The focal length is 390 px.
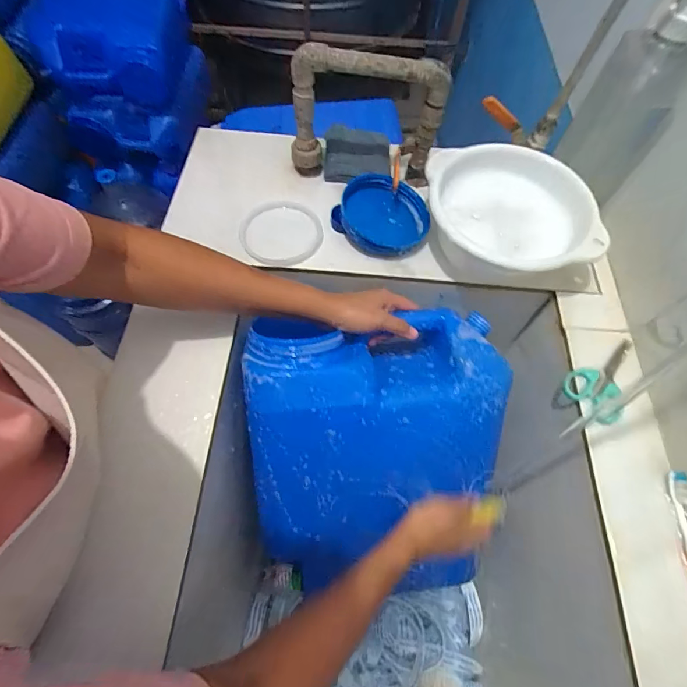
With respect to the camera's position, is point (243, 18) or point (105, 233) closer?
point (105, 233)

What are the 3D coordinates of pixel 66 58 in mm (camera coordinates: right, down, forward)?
(-726, -746, 1027)

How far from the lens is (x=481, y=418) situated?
18.28 inches

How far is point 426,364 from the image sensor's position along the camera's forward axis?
1.648 ft

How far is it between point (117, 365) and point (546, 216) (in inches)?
22.17

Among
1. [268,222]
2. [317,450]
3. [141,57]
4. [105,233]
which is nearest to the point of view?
[105,233]

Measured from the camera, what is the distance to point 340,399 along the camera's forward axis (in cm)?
43.2

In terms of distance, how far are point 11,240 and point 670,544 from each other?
24.70 inches

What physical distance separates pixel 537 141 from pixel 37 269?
59.2 cm

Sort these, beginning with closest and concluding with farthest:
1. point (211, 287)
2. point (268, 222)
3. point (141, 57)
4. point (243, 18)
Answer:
point (211, 287), point (268, 222), point (141, 57), point (243, 18)

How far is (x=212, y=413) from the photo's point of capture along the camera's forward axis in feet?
1.446

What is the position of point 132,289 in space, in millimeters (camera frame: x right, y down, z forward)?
(-201, -51, 375)

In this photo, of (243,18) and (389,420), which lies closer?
(389,420)

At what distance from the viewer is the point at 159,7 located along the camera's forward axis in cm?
111.0

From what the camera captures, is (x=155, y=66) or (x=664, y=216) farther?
(x=155, y=66)

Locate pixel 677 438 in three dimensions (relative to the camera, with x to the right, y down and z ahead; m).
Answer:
(0.359, 0.102, 0.421)

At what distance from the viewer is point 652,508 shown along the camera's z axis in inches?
16.10

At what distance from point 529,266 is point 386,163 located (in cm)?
29.8

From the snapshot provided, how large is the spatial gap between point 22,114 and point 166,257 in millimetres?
1238

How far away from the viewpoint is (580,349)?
0.488 metres

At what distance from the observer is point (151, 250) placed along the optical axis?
36.8 centimetres

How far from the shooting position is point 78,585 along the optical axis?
340 mm

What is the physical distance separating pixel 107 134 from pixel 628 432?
1477 millimetres
